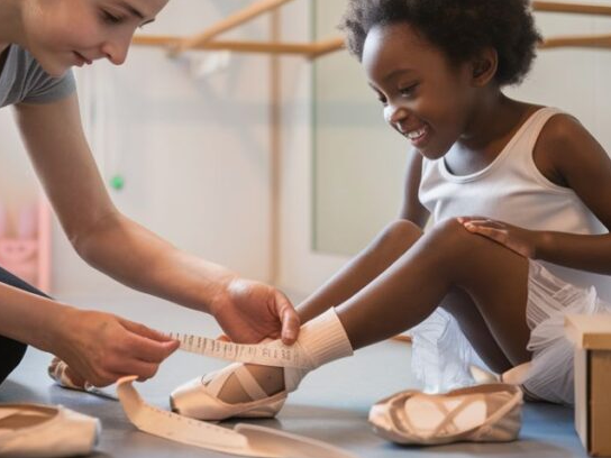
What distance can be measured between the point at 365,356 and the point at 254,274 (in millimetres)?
1829

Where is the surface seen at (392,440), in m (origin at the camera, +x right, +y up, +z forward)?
(0.09, -0.22, 1.18)

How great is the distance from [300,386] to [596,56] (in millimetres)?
871

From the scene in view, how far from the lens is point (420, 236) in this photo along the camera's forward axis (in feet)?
4.95

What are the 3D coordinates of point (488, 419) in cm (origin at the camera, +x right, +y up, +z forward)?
(19, -20, 118)

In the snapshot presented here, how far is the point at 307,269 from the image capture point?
139 inches

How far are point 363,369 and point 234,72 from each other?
2.06 m

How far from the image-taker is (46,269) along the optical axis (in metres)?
3.32

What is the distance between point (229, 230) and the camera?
3715mm

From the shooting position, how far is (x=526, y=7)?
1.55 metres

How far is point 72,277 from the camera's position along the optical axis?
343 centimetres

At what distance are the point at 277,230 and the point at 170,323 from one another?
1.30 meters

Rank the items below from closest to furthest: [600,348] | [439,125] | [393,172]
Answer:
1. [600,348]
2. [439,125]
3. [393,172]

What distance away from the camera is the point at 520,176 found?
1414 mm

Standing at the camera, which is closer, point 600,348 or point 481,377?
point 600,348

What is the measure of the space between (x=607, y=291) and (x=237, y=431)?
536mm

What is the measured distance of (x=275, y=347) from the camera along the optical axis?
1316mm

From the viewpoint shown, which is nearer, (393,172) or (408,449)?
(408,449)

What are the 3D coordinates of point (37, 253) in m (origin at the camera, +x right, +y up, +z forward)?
(-0.79, -0.07, 3.35)

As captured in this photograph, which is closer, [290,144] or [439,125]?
[439,125]

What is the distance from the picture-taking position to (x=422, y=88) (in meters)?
1.44

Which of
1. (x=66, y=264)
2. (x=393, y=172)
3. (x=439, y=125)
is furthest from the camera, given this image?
(x=66, y=264)

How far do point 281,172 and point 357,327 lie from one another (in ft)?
8.08
